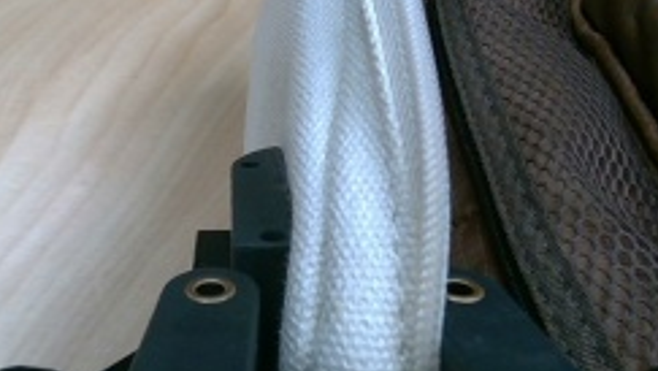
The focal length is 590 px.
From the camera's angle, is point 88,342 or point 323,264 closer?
point 323,264

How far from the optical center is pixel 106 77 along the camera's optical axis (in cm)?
25.5

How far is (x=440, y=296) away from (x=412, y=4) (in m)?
0.051

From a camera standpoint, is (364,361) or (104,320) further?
(104,320)

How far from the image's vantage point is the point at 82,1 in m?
0.282

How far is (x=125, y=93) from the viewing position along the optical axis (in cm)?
25.2

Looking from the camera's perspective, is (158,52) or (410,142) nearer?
(410,142)

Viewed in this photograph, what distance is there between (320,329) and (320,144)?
30 millimetres

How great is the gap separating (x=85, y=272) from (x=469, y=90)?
140mm

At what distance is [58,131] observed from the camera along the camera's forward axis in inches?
8.92

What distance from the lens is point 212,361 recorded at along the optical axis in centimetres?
6.4

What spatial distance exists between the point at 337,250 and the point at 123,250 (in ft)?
0.465

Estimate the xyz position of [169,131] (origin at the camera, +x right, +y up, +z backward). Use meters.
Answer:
(-0.069, 0.023, -0.246)

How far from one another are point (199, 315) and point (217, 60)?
23.0 cm

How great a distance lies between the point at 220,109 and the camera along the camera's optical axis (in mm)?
264

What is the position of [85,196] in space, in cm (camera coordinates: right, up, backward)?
(-9.2, -0.4, -21.2)

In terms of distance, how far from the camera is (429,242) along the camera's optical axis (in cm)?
8.2

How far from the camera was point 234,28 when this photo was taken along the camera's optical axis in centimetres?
30.7

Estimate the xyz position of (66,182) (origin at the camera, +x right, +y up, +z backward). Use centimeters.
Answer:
(-10.0, 0.1, -21.3)

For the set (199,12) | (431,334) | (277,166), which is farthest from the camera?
(199,12)

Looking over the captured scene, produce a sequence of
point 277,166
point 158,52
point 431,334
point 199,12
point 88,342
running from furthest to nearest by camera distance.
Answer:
1. point 199,12
2. point 158,52
3. point 88,342
4. point 277,166
5. point 431,334

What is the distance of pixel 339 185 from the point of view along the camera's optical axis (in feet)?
0.293
